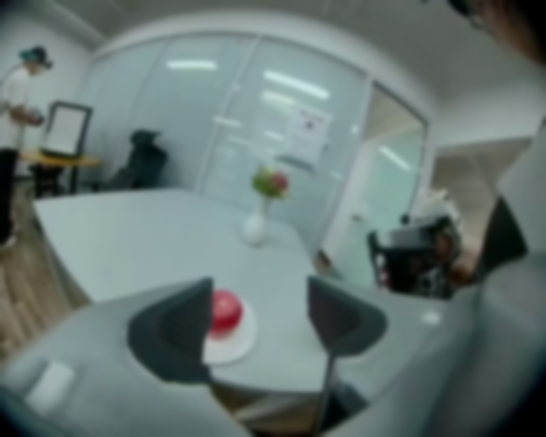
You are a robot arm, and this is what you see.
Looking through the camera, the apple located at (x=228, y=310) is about 187 mm away.
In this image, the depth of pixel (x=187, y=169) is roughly 1055 mm.
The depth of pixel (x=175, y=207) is 659 mm.
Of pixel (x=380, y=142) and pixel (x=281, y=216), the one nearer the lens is pixel (x=281, y=216).
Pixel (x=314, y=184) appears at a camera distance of 1122 mm.
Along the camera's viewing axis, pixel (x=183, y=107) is 921 mm out.
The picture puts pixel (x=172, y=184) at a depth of 1075 mm.
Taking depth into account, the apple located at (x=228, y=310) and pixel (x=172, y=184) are 1282 mm apart.
